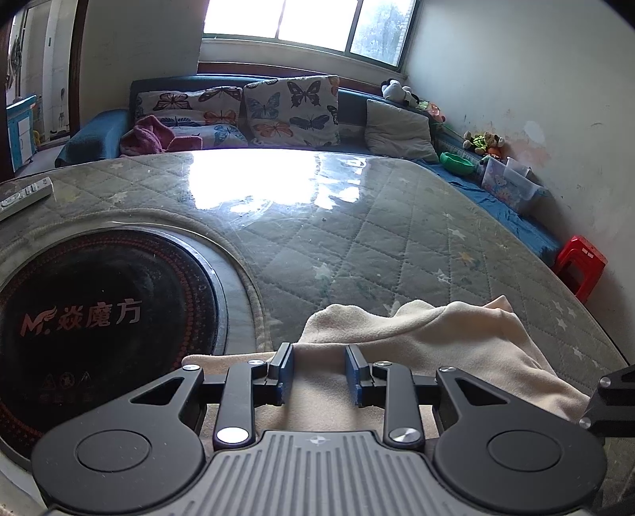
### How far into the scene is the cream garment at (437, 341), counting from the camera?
Close to 19.5 cm.

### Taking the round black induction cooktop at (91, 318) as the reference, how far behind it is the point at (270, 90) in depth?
Roughly 129.1 cm farther from the camera.

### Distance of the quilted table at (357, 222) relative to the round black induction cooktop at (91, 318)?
roughly 28.8 cm

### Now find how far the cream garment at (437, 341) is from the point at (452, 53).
That's roughly 293.9 cm.

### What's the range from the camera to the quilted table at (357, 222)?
I'd estimate 33.9 cm.

